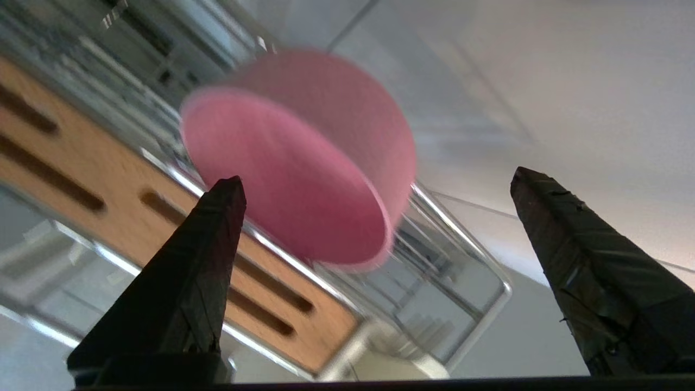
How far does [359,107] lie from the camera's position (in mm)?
144

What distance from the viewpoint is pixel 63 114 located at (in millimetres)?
176

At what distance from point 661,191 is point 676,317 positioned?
20.5 centimetres

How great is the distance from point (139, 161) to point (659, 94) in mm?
256

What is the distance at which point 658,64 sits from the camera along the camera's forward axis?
0.495ft

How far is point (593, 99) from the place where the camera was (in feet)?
0.636

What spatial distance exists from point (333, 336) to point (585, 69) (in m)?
0.202

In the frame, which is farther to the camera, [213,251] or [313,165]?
[313,165]

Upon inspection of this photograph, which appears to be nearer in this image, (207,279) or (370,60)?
(207,279)

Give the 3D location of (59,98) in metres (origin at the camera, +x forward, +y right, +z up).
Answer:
(0.175, -0.143, 0.050)

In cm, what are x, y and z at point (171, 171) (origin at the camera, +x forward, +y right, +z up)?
(18.7, -9.3, 1.5)

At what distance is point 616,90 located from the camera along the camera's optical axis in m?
0.178

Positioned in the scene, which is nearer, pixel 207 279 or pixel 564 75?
pixel 207 279

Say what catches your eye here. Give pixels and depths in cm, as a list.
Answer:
- pink bowl [304, 163]: 22.5 cm

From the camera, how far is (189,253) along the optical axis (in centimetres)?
8.6

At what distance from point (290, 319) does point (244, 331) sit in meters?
0.027

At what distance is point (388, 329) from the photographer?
0.223 m

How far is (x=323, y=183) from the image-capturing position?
22.5cm
